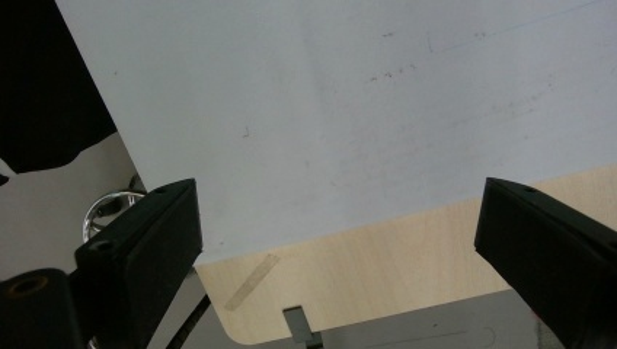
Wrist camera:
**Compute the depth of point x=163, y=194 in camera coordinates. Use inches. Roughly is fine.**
3 inches

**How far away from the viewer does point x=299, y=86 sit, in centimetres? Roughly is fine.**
24 centimetres

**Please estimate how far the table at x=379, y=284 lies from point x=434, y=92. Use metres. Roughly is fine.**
0.19 metres

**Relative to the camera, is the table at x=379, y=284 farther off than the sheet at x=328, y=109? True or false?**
true

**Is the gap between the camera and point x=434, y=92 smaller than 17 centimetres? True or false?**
false

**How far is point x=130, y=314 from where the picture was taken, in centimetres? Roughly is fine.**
6 centimetres

